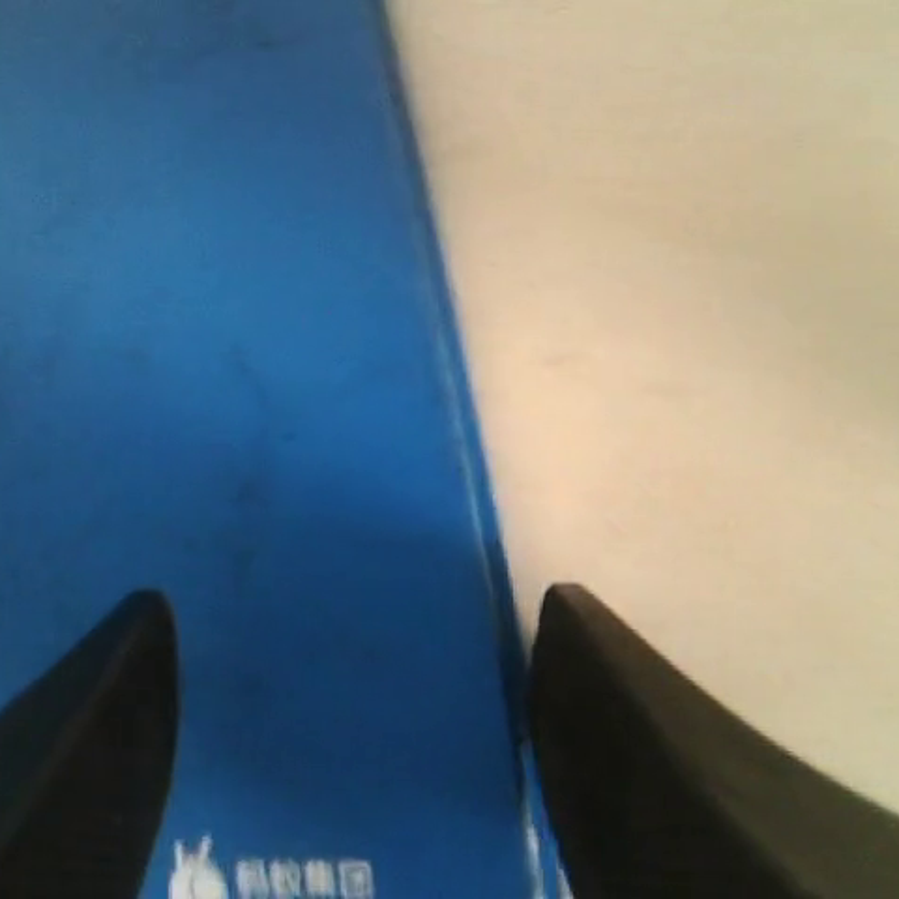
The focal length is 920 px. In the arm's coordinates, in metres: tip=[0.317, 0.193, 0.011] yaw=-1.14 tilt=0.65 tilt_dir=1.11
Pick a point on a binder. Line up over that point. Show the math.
Binder: pixel (98, 338)
Going straight down, the gripper lands at: (378, 650)
Offset right in the image ≈ -0.051 m
Offset up in the image ≈ 0.048 m
Image right, in the arm's axes = (cos(yaw), sin(yaw)) = (cos(-1.14), sin(-1.14)) = (0.418, -0.909)
Image up, in the arm's axes = (-sin(yaw), cos(yaw)) = (0.909, 0.418)
Move = offset right × image right + offset up × image up = -0.051 × (0.418, -0.909) + 0.048 × (0.909, 0.418) = (0.022, 0.066) m
New position = tip + move = (0.317, 0.193) + (0.022, 0.066) = (0.339, 0.259) m
Distance to move = √(0.022² + 0.066²) = 0.070 m
Lined up already (within 0.02 m)? 0.070 ≥ 0.02, so no
